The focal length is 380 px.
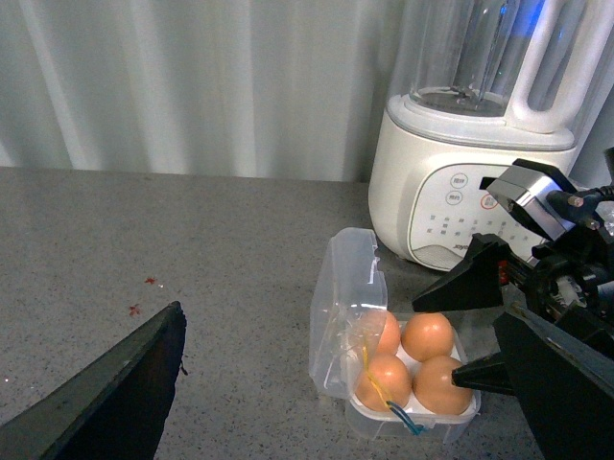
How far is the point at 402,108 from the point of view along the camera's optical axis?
0.446m

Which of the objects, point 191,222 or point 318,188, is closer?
point 191,222

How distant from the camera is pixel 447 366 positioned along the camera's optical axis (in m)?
0.284

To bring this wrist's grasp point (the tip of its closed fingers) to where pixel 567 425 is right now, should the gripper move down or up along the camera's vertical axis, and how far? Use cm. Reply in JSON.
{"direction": "down", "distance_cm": 1.7}

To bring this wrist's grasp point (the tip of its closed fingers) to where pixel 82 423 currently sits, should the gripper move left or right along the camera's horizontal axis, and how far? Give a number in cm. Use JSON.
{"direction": "left", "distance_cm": 4.5}

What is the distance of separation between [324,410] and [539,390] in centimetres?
25.2

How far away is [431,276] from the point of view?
0.468 metres

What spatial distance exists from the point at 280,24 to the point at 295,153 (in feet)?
0.669

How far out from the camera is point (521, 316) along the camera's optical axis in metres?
0.091

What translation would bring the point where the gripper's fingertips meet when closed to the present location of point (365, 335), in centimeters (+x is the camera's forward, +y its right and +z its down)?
(12.5, 2.6, 3.8)

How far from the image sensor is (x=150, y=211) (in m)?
0.571

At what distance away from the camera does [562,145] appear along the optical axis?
382mm

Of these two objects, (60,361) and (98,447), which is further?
(60,361)

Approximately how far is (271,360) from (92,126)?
1.766 ft

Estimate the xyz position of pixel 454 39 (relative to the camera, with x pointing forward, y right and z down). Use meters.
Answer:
(0.466, 0.182, -0.241)

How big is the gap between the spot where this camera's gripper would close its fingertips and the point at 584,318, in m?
0.164

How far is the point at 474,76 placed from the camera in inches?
18.30

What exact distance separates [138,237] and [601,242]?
48.8 cm

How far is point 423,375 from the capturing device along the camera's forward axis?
28.7 centimetres

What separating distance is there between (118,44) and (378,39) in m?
0.392

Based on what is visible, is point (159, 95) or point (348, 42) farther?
point (159, 95)

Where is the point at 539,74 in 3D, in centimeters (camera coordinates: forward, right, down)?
(38.6, 23.7, -16.5)

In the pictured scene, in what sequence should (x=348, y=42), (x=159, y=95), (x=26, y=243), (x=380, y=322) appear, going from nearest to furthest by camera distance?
1. (x=380, y=322)
2. (x=26, y=243)
3. (x=348, y=42)
4. (x=159, y=95)

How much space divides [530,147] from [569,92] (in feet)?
0.200

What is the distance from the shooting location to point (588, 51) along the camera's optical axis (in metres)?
0.346

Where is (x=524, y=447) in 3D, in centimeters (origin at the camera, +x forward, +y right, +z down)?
(29.3, 16.8, 16.3)

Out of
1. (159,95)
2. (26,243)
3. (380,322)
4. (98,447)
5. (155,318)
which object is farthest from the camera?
(159,95)
